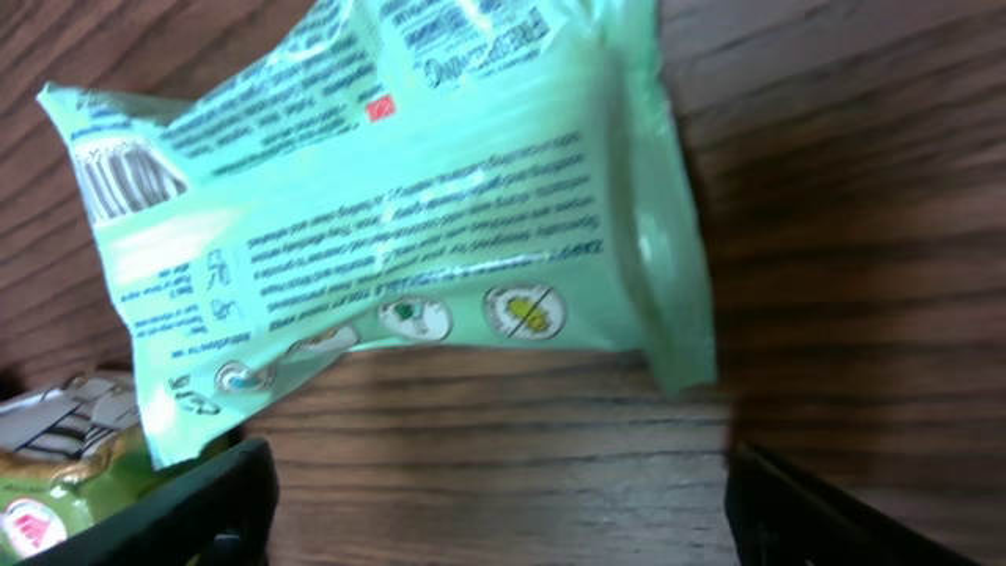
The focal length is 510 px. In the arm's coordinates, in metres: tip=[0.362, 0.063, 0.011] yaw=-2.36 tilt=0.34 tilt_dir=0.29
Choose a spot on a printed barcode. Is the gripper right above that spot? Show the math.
Printed barcode: at (128, 181)
Going straight down, the gripper lands at: (524, 414)
Error right in the picture: about -0.074 m
Error up in the picture: about 0.051 m
Picture right, in the arm's axes = (cos(yaw), sin(yaw)) = (cos(-2.36), sin(-2.36)) = (-0.710, -0.704)
Picture up, in the arm's axes = (-sin(yaw), cos(yaw)) = (0.704, -0.710)
Move = error right * picture right + error up * picture up = -0.074 * (-0.710, -0.704) + 0.051 * (0.704, -0.710) = (0.088, 0.016) m
Goal = tip + move = (0.362, 0.063) + (0.088, 0.016) = (0.450, 0.079) m
Length of the move = sqrt(0.088^2 + 0.016^2) = 0.089 m
Lined up (within 0.02 m)? 0.089 >= 0.02, so no
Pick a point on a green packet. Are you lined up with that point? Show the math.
Green packet: at (414, 189)
Going straight down, the gripper lands at: (524, 414)
Error right in the picture: about -0.013 m
Error up in the picture: about 0.051 m
Picture right, in the arm's axes = (cos(yaw), sin(yaw)) = (cos(-2.36), sin(-2.36)) = (-0.710, -0.704)
Picture up, in the arm's axes = (-sin(yaw), cos(yaw)) = (0.704, -0.710)
Move = error right * picture right + error up * picture up = -0.013 * (-0.710, -0.704) + 0.051 * (0.704, -0.710) = (0.045, -0.027) m
Goal = tip + move = (0.362, 0.063) + (0.045, -0.027) = (0.407, 0.036) m
Length of the move = sqrt(0.045^2 + (-0.027)^2) = 0.052 m
Lined up (within 0.02 m)? 0.052 >= 0.02, so no
